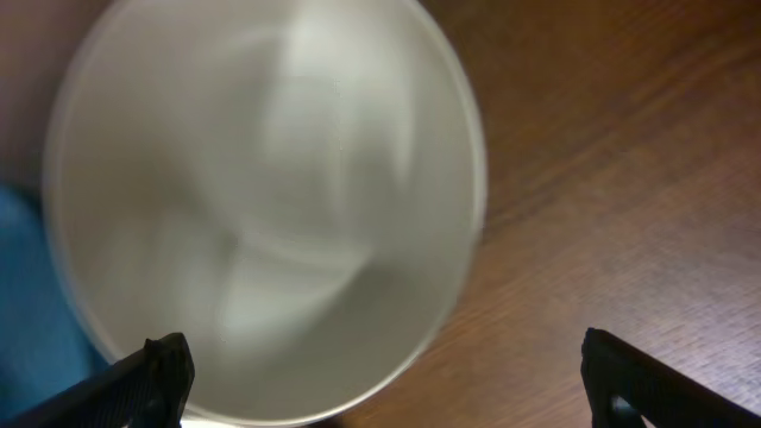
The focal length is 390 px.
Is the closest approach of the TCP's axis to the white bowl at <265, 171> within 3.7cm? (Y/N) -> N
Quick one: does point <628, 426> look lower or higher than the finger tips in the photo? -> lower
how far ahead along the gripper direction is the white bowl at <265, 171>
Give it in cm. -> 12.8cm
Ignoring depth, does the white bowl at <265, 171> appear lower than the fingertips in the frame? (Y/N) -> N
